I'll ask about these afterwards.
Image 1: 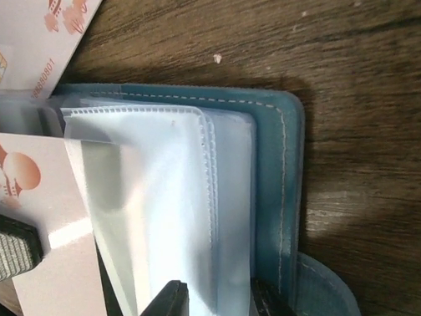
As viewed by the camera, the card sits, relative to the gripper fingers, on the left.
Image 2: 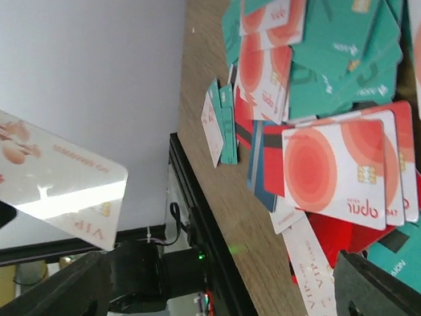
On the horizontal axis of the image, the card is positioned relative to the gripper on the left.
